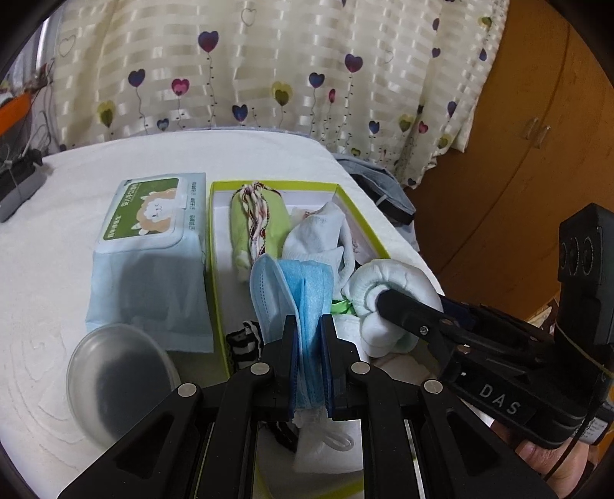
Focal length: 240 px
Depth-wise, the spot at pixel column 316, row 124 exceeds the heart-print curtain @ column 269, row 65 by 184 millimeters.
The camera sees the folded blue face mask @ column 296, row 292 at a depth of 118 millimeters.
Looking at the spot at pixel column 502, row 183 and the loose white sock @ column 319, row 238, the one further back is the spot at pixel column 502, row 183.
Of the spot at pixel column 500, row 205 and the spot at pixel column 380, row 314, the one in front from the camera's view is the spot at pixel column 380, row 314.
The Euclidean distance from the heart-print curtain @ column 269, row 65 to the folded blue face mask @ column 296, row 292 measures 621 millimeters.
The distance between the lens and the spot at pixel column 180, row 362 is 136 millimeters.
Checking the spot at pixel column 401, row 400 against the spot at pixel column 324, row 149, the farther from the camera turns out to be the spot at pixel column 324, row 149.
